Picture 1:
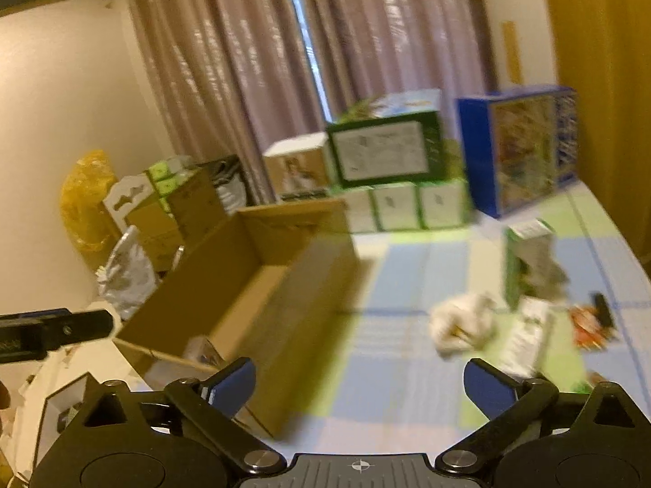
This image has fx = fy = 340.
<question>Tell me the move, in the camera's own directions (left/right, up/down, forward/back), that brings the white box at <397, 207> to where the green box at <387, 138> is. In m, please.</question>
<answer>Left by 0.023 m, then up by 0.107 m, then back by 0.077 m</answer>
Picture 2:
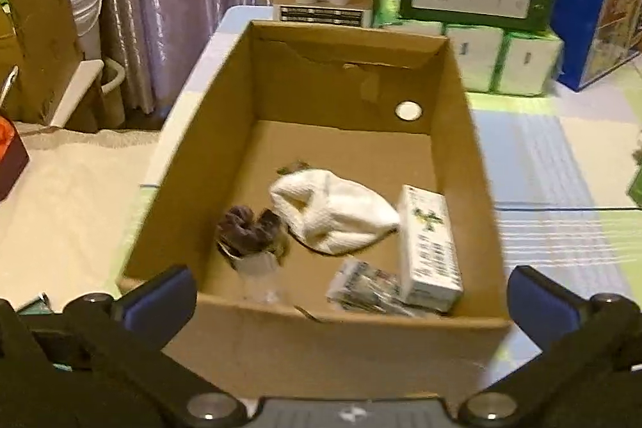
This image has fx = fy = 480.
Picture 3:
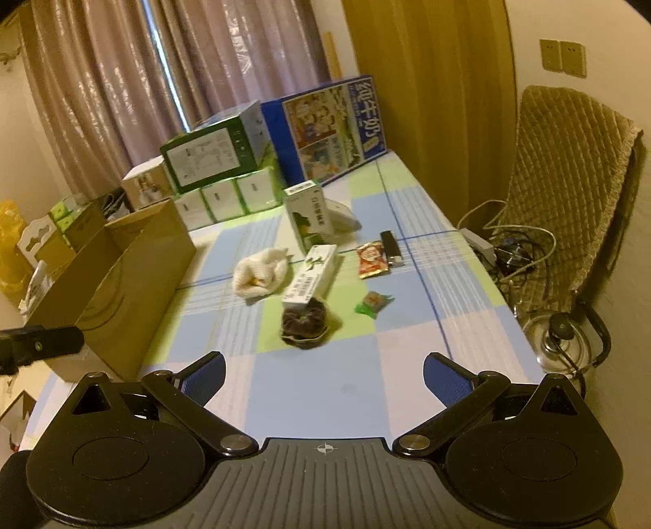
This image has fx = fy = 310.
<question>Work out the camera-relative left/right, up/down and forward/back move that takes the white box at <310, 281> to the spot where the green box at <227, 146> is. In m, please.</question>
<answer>Left by 0.184 m, then up by 0.284 m, then forward by 0.161 m</answer>
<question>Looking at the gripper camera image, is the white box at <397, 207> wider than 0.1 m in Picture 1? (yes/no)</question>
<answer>No</answer>
